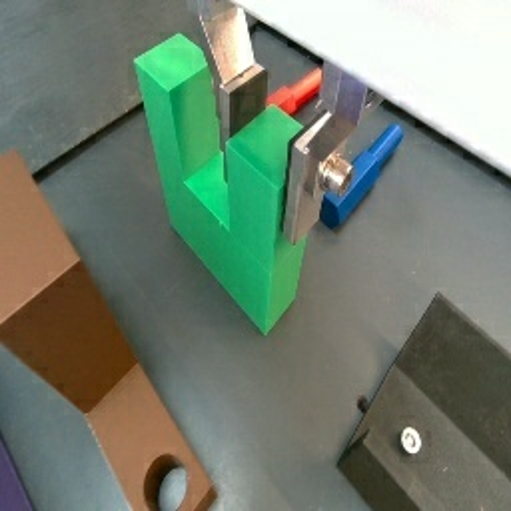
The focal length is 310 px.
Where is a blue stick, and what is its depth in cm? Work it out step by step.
Position in the image: (360, 170)
Endpoints: (323, 223), (399, 128)
Span in pixels = √((399 − 323)² + (223 − 128)²) = 122 px
Actual span ≈ 10.0 cm
Depth = focal length × actual span / span in pixels = 310 × 10.0 / 122 = 25.4 cm
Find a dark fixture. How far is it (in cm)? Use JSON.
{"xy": [428, 410], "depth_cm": 17.6}
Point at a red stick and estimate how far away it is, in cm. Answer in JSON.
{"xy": [296, 94], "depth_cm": 28.9}
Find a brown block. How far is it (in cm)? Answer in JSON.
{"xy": [60, 322], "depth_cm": 11.1}
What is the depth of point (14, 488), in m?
0.158
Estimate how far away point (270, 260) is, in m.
0.167
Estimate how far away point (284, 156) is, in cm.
14.1
